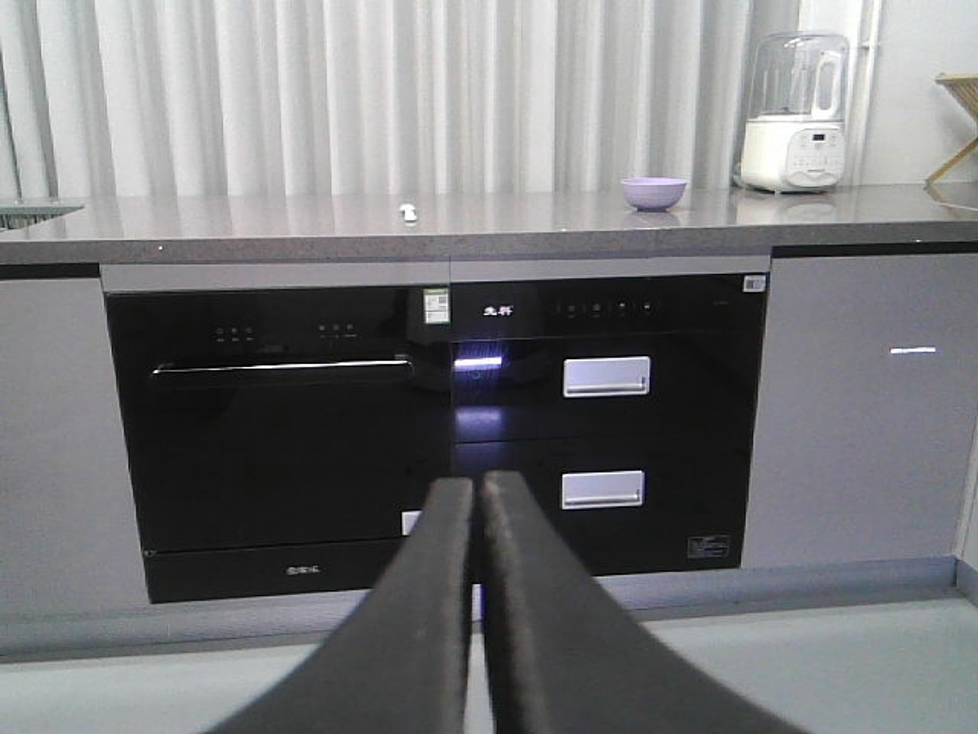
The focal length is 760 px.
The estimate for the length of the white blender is 0.4 m.
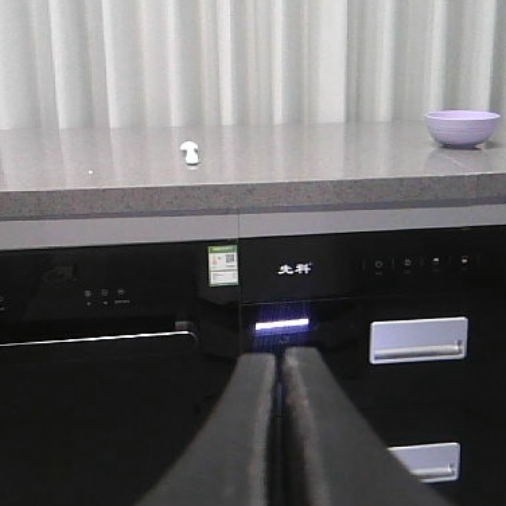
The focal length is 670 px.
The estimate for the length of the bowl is 0.1 m.
